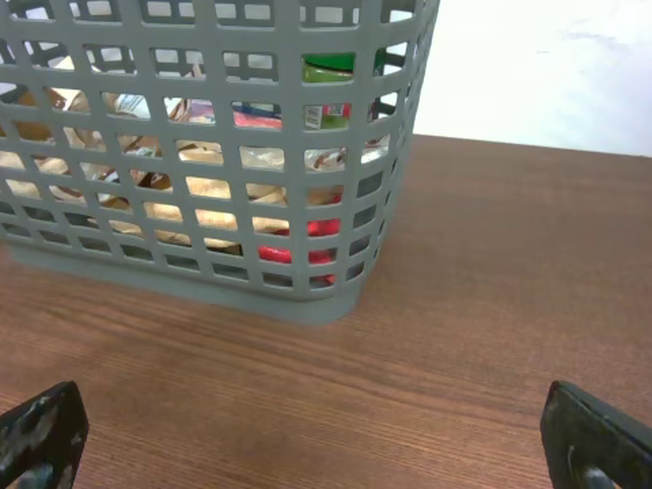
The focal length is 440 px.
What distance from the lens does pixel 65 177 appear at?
27.6 cm

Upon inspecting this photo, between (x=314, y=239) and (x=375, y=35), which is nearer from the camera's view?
(x=375, y=35)

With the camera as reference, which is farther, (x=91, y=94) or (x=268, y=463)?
(x=268, y=463)

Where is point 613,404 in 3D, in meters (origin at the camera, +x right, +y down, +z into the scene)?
(0.177, 0.098, 0.272)

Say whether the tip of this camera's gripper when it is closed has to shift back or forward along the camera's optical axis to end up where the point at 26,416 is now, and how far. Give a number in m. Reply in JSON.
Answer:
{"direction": "back", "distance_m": 0.020}

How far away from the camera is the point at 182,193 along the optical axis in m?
0.252

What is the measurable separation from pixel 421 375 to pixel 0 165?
0.312 m

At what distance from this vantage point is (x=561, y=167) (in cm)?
52.5

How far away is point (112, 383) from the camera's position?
284mm

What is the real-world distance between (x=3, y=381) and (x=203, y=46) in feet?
0.846

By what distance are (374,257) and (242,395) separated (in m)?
0.126

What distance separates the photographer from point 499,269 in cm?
37.6

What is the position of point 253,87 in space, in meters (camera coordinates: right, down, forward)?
(-0.032, -0.069, 0.193)

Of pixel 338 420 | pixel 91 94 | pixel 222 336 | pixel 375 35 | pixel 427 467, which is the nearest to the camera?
pixel 375 35

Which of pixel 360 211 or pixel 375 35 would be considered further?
pixel 360 211

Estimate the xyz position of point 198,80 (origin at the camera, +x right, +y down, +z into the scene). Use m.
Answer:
(-0.057, -0.074, 0.197)

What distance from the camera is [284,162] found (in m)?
0.226

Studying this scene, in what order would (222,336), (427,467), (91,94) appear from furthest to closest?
(222,336), (427,467), (91,94)

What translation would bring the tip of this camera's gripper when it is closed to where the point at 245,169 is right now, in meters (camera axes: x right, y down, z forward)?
(-0.039, -0.073, 0.130)

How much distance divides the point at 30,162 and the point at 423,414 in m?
0.291

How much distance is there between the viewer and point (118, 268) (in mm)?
342

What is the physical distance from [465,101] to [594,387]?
393mm

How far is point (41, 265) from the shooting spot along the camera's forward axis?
14.85 inches

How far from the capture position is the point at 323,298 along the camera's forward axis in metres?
0.302

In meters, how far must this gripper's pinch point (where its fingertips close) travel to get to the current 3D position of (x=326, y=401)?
0.190

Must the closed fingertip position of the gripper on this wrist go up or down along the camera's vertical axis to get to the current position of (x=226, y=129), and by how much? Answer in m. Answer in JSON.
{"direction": "up", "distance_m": 0.090}

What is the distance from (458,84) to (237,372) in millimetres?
449
